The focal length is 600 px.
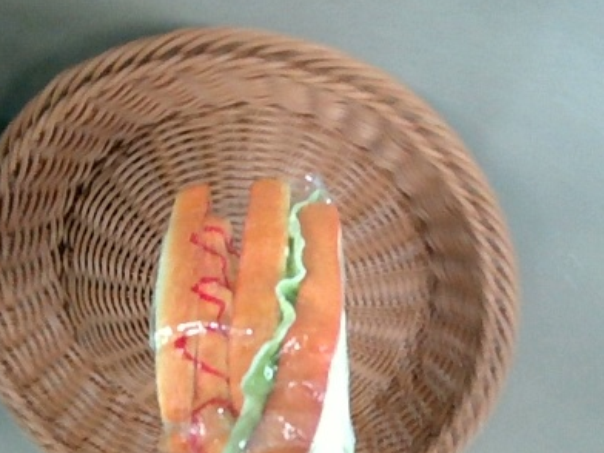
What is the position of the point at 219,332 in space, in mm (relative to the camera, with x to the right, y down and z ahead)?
(-20, 26, 145)

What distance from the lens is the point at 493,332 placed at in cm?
30.5

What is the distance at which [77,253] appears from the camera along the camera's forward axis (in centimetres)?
34.8

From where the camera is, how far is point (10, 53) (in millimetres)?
327

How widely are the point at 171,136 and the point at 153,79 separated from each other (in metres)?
0.048

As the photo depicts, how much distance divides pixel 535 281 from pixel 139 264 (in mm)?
234

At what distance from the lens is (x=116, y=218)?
1.109 feet

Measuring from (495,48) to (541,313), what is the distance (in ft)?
0.524

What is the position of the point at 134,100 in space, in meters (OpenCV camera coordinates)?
(-0.082, -0.061, 0.296)

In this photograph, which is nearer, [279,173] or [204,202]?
[204,202]

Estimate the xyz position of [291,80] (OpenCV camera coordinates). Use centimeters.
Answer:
(-0.5, -6.6, 27.7)

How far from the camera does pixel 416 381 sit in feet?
1.162

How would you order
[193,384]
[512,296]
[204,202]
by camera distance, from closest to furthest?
1. [193,384]
2. [204,202]
3. [512,296]

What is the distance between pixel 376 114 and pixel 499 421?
234 mm

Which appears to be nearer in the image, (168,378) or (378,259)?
(168,378)

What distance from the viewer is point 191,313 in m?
0.147

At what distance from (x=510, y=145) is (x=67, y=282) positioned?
0.887 feet

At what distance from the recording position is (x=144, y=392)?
0.378 metres

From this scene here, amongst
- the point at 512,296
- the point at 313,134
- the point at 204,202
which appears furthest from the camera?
the point at 313,134

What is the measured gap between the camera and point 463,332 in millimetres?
327

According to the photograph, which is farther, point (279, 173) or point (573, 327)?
point (573, 327)

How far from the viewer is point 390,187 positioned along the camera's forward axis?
1.086ft

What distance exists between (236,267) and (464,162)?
0.507 feet
